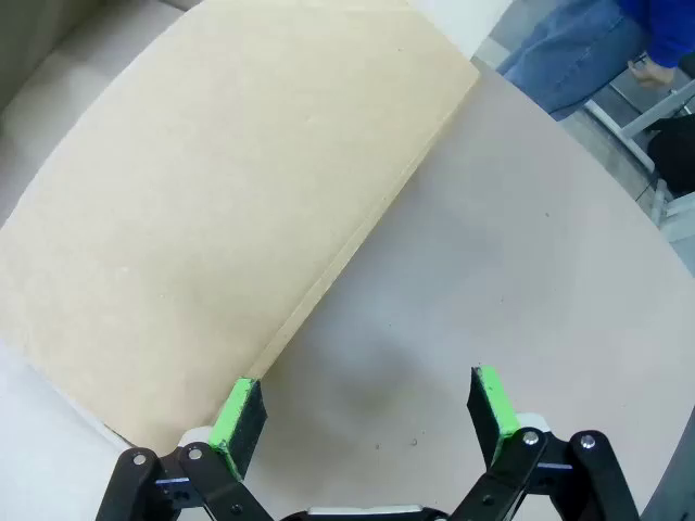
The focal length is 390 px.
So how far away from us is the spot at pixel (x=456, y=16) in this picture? about 0.187 meters
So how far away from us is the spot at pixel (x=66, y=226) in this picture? about 0.120 meters
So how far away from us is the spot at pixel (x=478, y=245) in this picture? about 0.282 meters
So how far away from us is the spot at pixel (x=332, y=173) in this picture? about 0.155 meters
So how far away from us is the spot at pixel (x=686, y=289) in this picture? about 0.310 meters
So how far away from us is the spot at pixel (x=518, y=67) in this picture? about 0.786 meters
